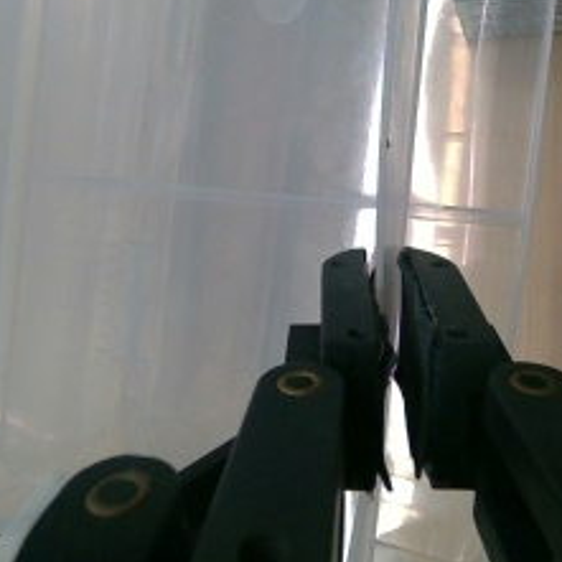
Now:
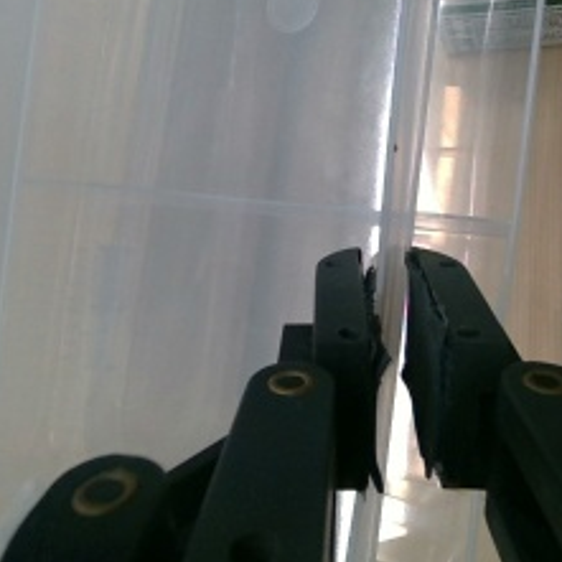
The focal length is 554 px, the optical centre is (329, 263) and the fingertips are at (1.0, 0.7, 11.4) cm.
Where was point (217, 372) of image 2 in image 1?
[238, 364]
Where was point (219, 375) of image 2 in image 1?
[241, 366]
